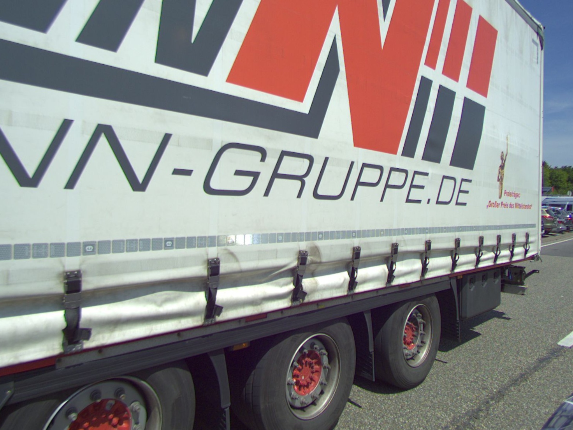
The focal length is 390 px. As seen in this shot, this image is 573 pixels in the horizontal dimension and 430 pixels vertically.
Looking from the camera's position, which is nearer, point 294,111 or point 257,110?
point 257,110

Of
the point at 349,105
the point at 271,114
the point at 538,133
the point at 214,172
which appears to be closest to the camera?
the point at 214,172

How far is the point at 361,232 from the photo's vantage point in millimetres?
2809

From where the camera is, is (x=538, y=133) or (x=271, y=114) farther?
(x=538, y=133)

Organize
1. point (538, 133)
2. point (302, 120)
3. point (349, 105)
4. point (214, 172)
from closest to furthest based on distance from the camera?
point (214, 172), point (302, 120), point (349, 105), point (538, 133)

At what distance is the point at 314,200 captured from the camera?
6.61 ft

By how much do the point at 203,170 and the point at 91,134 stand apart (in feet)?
1.50

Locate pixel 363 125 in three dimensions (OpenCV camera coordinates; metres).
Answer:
(0.50, -0.57, 2.56)

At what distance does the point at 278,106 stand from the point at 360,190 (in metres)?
0.95

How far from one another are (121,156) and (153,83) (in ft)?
0.98

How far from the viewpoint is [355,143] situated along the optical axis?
95.0 inches

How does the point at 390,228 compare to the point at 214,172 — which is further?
the point at 390,228

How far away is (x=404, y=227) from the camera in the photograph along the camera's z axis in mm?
2848

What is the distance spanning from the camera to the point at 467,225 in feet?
12.4

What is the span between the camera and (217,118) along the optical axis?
1695 millimetres

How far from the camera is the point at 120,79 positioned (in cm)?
143

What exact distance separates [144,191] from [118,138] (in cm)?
22

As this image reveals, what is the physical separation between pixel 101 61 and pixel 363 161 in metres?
1.72

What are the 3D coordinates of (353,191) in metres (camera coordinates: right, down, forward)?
(0.40, -0.13, 2.34)

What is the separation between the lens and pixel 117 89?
1419 millimetres

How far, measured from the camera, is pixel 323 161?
2.21 meters

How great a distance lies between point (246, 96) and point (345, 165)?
97 cm

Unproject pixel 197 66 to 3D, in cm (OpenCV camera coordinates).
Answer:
(-36, -57, 153)
